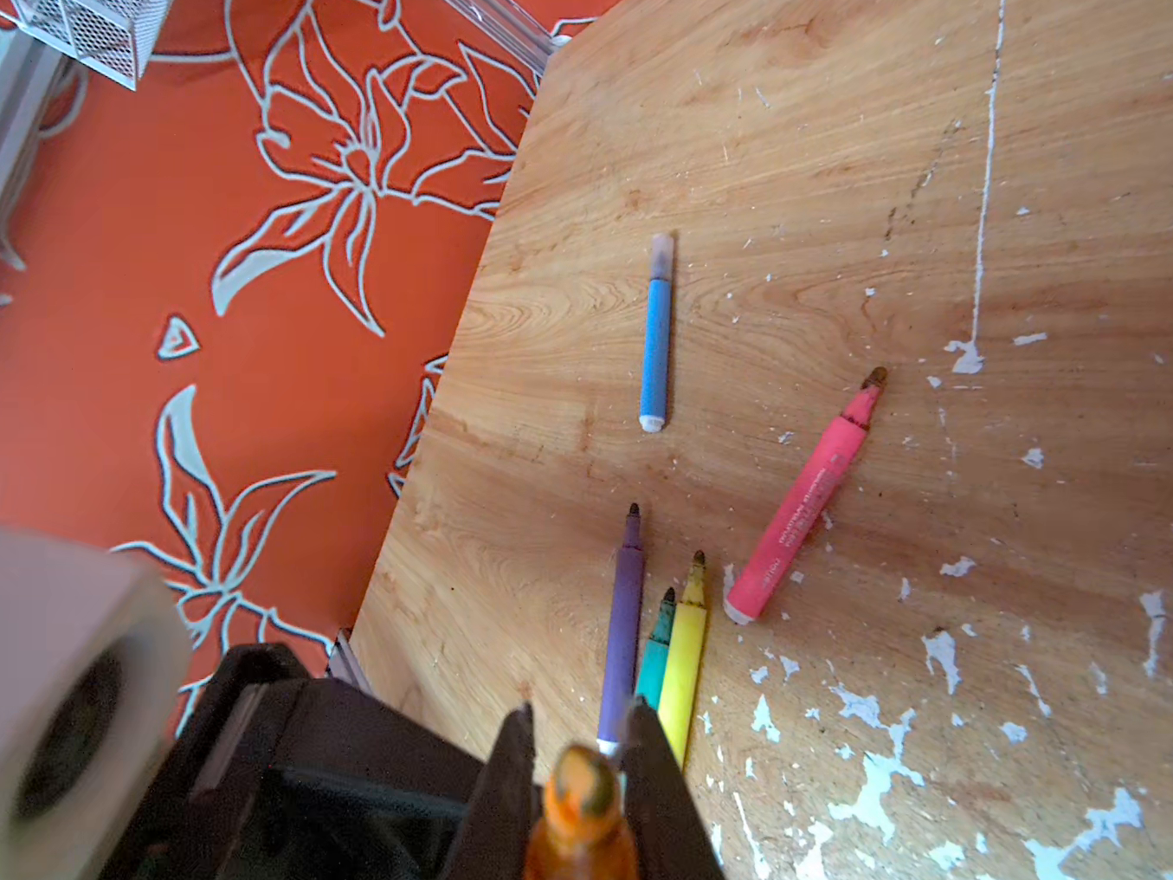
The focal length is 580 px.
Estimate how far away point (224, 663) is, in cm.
14.2
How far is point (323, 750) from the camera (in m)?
0.123
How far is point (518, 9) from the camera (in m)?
0.722
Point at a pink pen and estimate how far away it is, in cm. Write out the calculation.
Position in the image: (805, 506)
Opposite edges: (733, 619), (885, 374)
Size in the image = sqrt((885 - 733)^2 + (619 - 374)^2) = 288 px
Real size ≈ 12.1 cm
Distance = focal length * real size / size in the image = 580 * 12.1 / 288 = 24.4 cm
